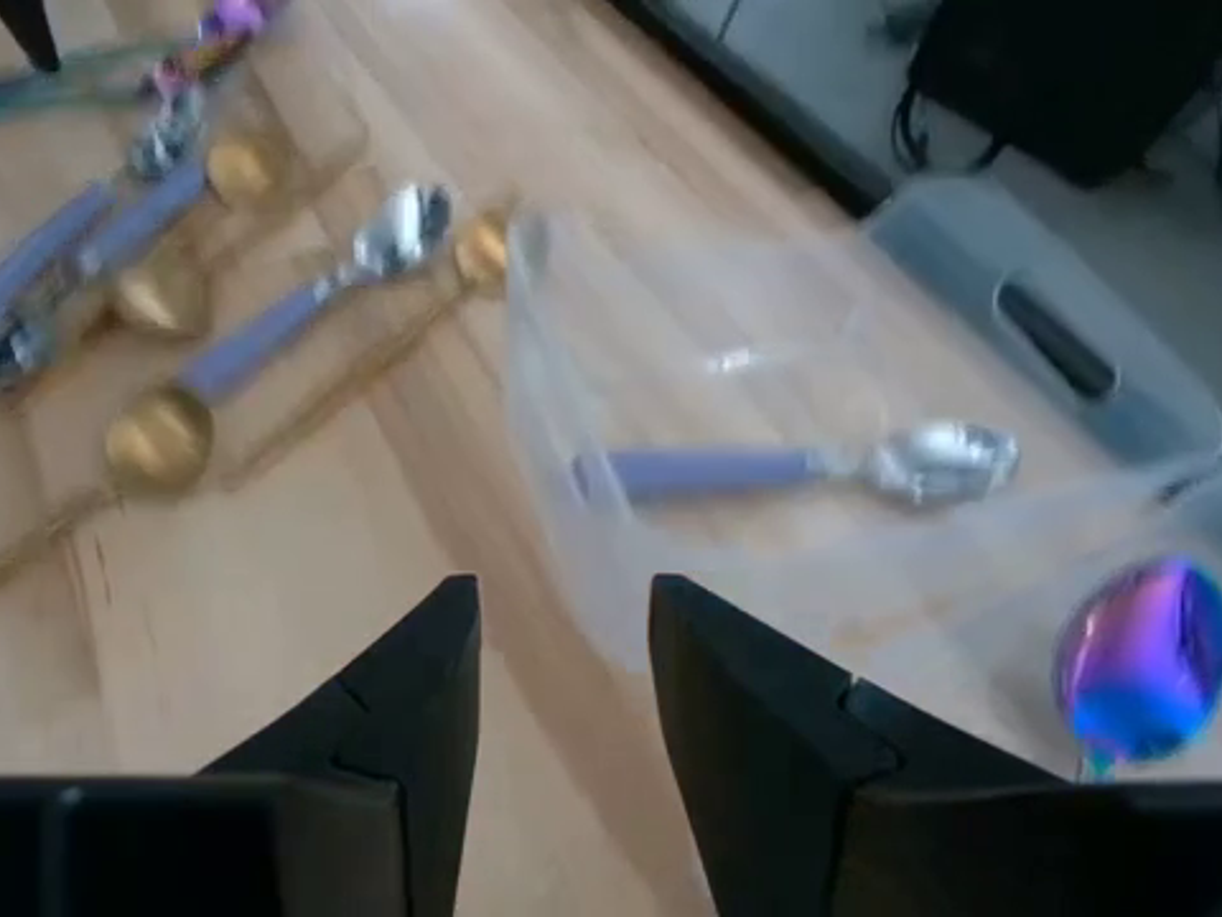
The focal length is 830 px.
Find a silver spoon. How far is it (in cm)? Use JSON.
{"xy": [398, 240], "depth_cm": 34.8}
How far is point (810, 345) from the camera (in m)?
0.360
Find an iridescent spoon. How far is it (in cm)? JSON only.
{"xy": [1146, 640], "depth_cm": 23.7}
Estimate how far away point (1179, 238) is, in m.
1.917
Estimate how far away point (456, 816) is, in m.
0.084
